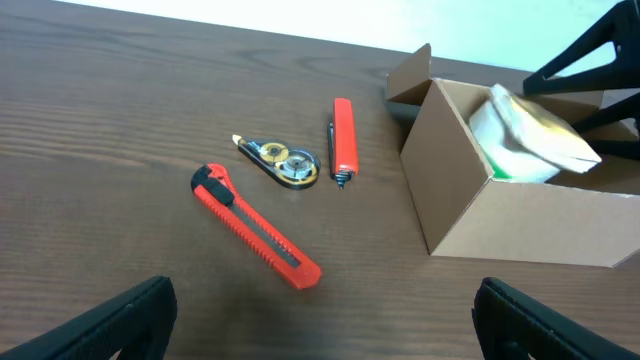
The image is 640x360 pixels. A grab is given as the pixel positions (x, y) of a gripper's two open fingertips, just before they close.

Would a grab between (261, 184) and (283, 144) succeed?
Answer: Yes

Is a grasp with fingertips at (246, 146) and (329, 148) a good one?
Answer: No

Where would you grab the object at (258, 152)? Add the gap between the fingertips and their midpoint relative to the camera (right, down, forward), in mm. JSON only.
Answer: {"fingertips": [[245, 181], [308, 144]], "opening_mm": 88, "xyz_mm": [-45, -20, 330]}

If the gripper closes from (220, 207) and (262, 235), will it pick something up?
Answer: No

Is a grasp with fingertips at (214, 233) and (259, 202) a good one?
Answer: Yes

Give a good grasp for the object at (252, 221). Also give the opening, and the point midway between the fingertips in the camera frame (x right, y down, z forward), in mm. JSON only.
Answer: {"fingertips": [[220, 241], [270, 212]], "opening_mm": 49, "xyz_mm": [-63, 38, 268]}

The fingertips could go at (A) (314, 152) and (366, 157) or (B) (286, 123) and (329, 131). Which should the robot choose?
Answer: A

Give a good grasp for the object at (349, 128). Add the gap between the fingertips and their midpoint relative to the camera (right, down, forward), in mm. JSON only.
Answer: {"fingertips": [[320, 146], [359, 150]], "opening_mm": 43, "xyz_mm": [18, -35, 351]}

